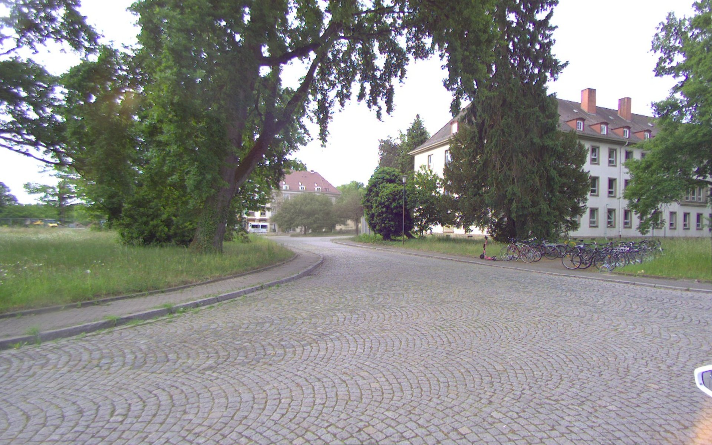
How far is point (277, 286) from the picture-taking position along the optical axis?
9476mm

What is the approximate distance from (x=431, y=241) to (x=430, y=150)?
2404 cm

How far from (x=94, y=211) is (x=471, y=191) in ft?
134

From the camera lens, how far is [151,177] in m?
15.5

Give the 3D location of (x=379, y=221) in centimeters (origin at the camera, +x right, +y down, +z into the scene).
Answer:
(186, -36, 3249)

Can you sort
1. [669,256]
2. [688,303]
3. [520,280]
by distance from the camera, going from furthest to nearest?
[669,256]
[520,280]
[688,303]

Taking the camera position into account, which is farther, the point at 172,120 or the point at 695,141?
the point at 695,141

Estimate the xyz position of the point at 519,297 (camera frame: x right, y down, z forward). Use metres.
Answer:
(3.50, 1.51, 7.94)

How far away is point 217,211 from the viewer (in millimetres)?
15312

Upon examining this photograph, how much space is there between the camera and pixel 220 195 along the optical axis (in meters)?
15.3

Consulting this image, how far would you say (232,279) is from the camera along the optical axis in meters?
9.98

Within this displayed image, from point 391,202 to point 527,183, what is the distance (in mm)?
10707

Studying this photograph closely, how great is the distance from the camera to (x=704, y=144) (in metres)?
28.9

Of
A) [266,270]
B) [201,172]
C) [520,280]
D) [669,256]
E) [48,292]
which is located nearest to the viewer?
[48,292]

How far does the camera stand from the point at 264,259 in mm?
13868

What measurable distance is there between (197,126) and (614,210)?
49.4 metres

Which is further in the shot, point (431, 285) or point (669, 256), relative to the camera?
point (669, 256)

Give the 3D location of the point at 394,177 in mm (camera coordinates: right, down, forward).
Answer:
(3264, -4265, 33763)

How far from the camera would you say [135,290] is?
780cm

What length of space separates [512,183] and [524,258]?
6.72 m

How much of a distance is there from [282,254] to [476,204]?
14.3 m

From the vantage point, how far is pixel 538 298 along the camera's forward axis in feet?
25.4
